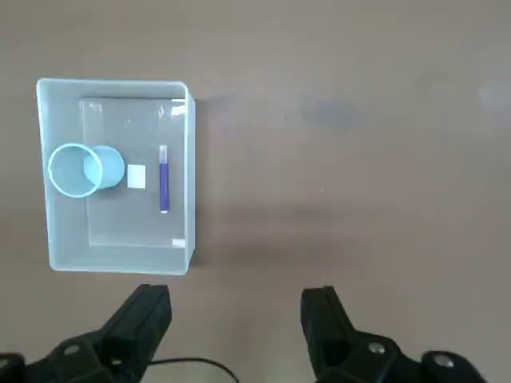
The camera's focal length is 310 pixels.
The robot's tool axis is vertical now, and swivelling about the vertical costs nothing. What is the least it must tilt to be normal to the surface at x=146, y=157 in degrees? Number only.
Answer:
0
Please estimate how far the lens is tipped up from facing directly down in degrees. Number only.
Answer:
8
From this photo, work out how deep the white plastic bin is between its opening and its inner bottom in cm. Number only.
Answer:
10
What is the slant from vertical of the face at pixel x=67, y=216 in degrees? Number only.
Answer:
5
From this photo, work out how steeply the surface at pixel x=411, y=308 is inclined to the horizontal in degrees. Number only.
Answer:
0
